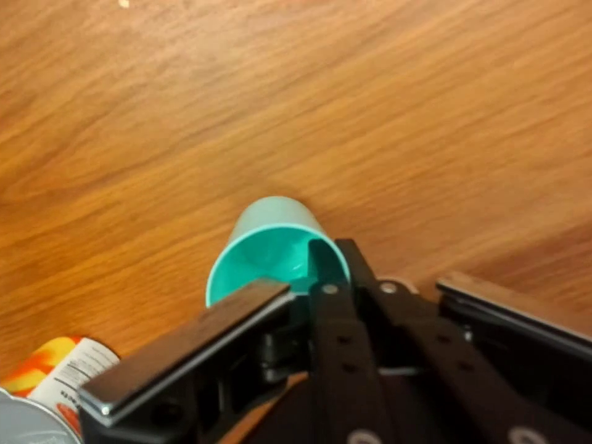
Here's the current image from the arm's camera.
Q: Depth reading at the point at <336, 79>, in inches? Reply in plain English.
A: Looking through the camera, the point at <336, 79> is about 7.9 in away.
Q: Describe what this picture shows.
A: A dark gripper reaches toward a teal cup on a wood-grain surface, with part of a can with a colourful label at the lower left.
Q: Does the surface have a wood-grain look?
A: Yes, the surface has a brown wood-grain look.
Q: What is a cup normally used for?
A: Holding drinks.
